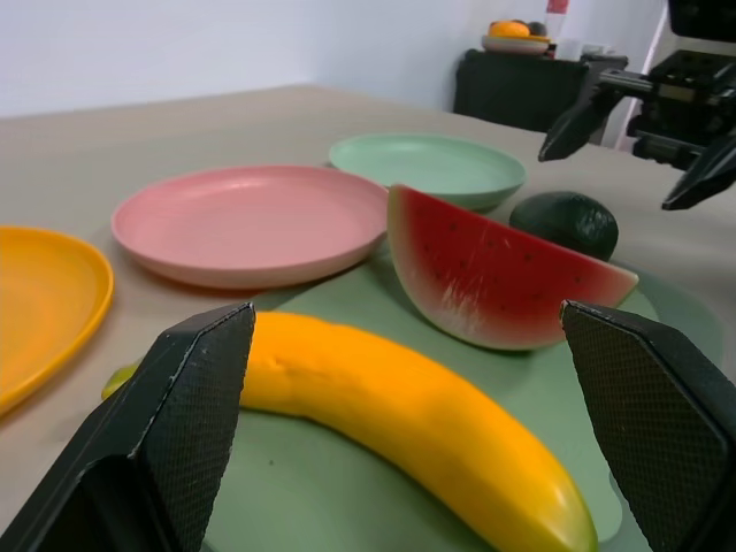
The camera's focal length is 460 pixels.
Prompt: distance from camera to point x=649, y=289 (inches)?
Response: ~11.5 inches

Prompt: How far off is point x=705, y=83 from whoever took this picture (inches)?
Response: ~9.6 inches

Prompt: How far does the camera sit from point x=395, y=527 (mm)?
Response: ~146 millimeters

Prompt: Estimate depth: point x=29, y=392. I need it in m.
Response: ~0.183 meters

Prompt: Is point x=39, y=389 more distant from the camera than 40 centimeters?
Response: no

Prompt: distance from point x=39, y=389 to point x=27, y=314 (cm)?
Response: ~6.3 centimeters

